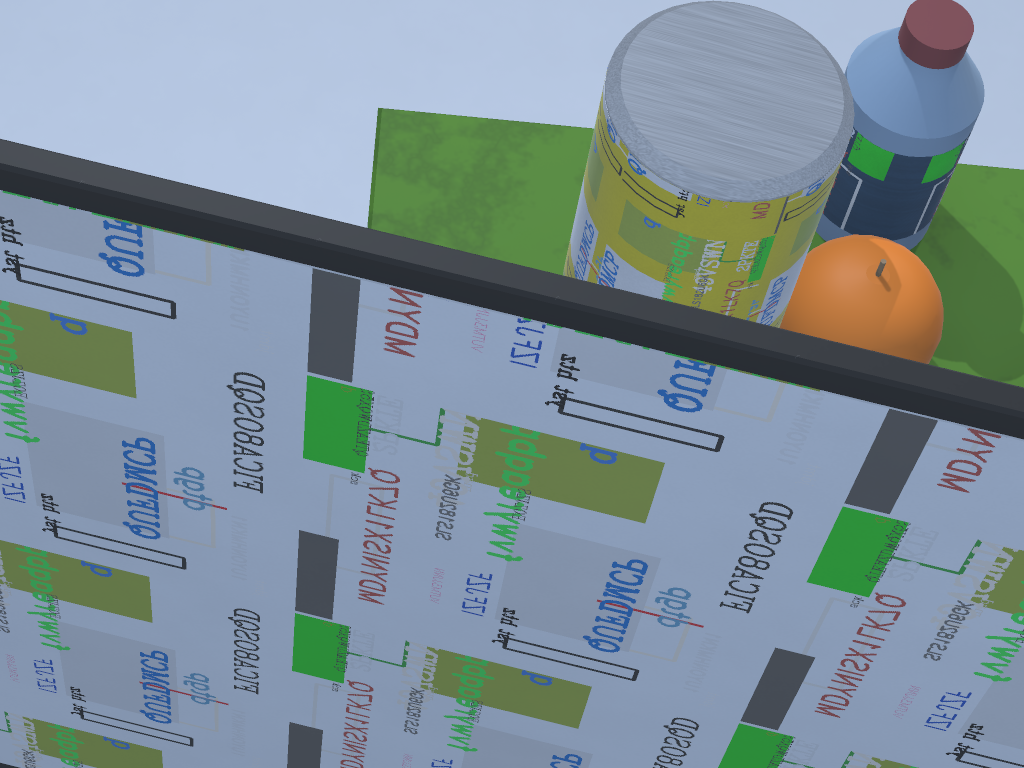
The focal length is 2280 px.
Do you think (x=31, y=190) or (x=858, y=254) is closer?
(x=31, y=190)

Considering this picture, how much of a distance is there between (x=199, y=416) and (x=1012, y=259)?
0.61m

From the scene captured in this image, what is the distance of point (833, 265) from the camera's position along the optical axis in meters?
1.00

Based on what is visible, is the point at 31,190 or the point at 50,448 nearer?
the point at 31,190

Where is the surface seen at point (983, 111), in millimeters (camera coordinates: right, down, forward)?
(478, -276, 2317)

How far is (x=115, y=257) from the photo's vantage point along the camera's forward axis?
522 millimetres

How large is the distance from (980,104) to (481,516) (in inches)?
19.77

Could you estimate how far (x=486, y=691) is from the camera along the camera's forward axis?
26.56 inches

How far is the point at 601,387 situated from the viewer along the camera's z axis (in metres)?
0.52

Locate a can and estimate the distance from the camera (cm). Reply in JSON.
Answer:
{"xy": [711, 160], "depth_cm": 65.1}

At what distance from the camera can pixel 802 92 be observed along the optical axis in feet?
2.19

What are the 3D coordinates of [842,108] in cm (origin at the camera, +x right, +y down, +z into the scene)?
(9.6, -8.0, 66.6)

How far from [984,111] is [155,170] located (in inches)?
32.85

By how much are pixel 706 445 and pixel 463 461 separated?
65 mm

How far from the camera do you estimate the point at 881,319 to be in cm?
98.5

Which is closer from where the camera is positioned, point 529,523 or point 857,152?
point 529,523

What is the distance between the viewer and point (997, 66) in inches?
92.52

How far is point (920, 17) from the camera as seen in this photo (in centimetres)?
98.2
